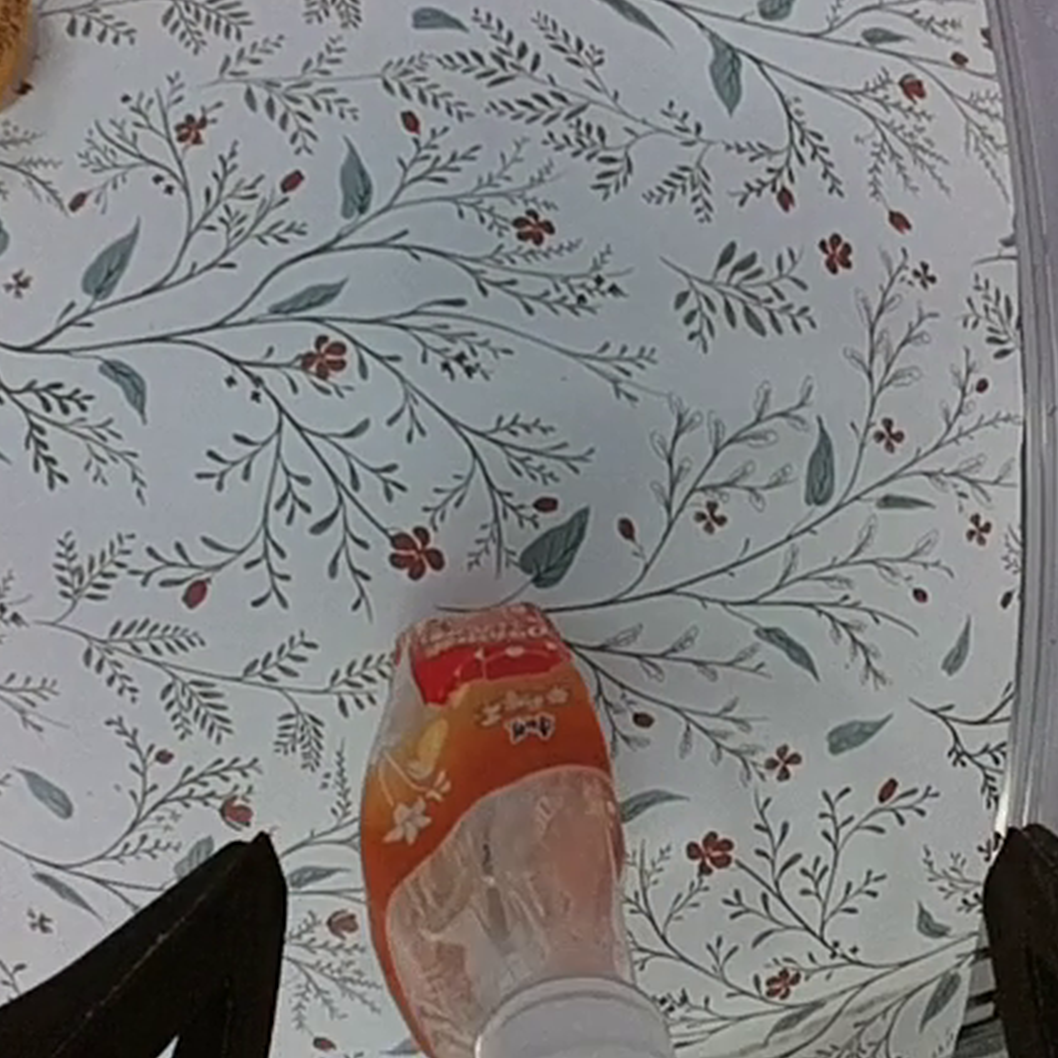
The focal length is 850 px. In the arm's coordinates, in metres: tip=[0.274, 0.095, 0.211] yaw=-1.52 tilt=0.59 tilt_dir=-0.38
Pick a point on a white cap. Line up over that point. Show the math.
White cap: at (566, 1016)
Spot straight below the gripper: (541, 763)
Offset right in the image ≈ -0.004 m
Offset up in the image ≈ -0.036 m
Image right, in the arm's axes = (cos(yaw), sin(yaw)) = (cos(-1.52), sin(-1.52)) = (0.051, -0.999)
Image up, in the arm's axes = (-sin(yaw), cos(yaw)) = (0.999, 0.051)
Move = offset right · image right + offset up · image up = -0.004 · (0.051, -0.999) + (-0.036) · (0.999, 0.051) = (-0.036, 0.002) m
Goal = tip + move = (0.274, 0.095) + (-0.036, 0.002) = (0.238, 0.097) m
Length of the move = √((-0.036)² + 0.002²) = 0.036 m
Lined up before moving (within 0.02 m)? 0.036 ≥ 0.02, so no
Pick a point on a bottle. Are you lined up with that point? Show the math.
Bottle: at (489, 817)
Spot straight below the gripper: (541, 763)
Offset right in the image ≈ -0.010 m
Offset up in the image ≈ -0.009 m
Image right, in the arm's axes = (cos(yaw), sin(yaw)) = (cos(-1.52), sin(-1.52)) = (0.051, -0.999)
Image up, in the arm's axes = (-sin(yaw), cos(yaw)) = (0.999, 0.051)
Move = offset right · image right + offset up · image up = -0.010 · (0.051, -0.999) + (-0.009) · (0.999, 0.051) = (-0.010, 0.010) m
Goal = tip + move = (0.274, 0.095) + (-0.010, 0.010) = (0.264, 0.105) m
Length of the move = √((-0.010)² + 0.010²) = 0.014 m
Lined up (within 0.02 m)? 0.014 < 0.02, so yes
